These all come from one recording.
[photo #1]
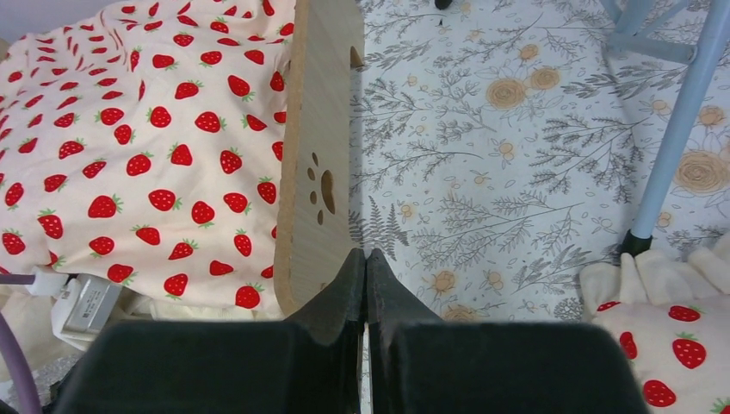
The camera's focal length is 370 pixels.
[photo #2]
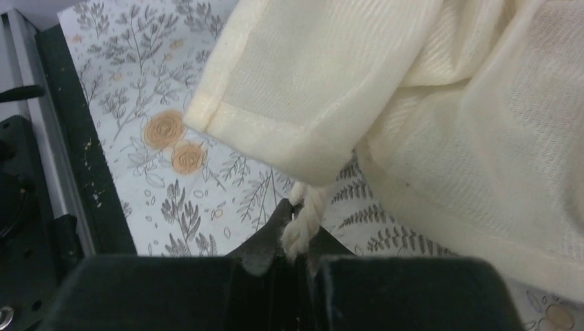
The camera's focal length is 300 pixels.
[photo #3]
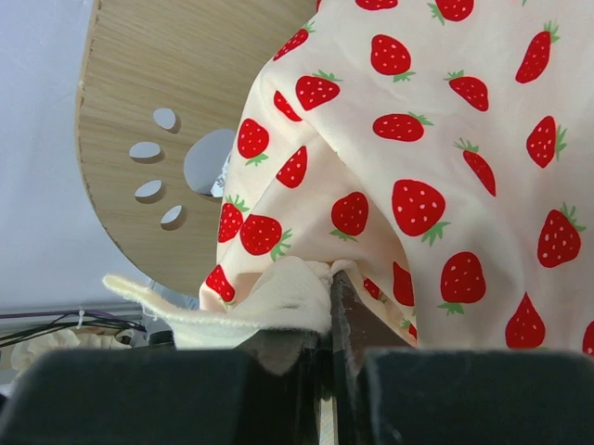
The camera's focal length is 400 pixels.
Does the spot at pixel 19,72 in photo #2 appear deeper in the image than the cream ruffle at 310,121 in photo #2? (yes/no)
yes
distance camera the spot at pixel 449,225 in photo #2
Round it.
0.09 metres
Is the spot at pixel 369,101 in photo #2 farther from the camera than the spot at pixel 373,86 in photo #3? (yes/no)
no
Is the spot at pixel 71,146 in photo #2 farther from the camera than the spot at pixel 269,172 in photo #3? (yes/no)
yes
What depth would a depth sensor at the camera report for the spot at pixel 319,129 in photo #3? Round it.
0.15 metres
